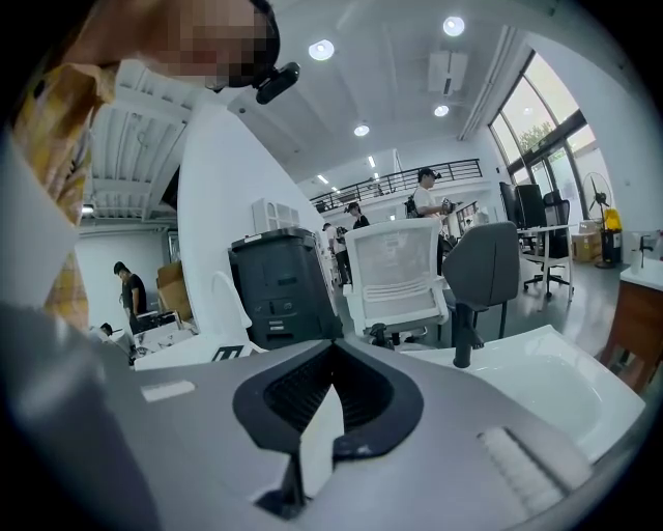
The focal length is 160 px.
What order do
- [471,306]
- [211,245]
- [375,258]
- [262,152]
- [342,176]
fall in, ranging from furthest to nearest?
1. [342,176]
2. [262,152]
3. [211,245]
4. [375,258]
5. [471,306]

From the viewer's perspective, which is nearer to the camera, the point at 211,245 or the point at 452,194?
the point at 211,245

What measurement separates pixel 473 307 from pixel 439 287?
0.551m

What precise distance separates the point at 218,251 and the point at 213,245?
47mm

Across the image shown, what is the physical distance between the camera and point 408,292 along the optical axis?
0.720 m

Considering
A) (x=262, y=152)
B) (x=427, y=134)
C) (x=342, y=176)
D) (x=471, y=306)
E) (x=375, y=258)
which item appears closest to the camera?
(x=471, y=306)

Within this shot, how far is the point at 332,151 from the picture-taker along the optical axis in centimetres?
514.1

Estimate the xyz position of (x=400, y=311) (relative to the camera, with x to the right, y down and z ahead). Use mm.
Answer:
(324, 233, 702)

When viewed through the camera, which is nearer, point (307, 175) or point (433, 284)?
point (433, 284)

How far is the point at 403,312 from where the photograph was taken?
2.281 ft

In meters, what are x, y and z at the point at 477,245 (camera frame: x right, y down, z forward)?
(0.617, -0.078, 0.527)

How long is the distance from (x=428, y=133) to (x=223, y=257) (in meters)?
6.700

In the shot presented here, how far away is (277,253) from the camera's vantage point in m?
0.911

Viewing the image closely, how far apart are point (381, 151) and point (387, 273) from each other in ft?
19.883

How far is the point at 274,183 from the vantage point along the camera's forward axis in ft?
8.834

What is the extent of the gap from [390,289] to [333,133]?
5.918 m

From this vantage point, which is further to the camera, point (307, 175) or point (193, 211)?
point (307, 175)

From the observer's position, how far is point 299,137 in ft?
14.717

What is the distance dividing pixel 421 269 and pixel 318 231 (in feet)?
11.829

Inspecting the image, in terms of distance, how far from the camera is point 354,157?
5.229 meters

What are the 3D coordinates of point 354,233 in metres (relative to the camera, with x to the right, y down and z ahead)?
(0.091, -0.125, 0.649)

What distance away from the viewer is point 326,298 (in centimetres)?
115.1

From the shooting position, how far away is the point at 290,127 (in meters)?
4.002
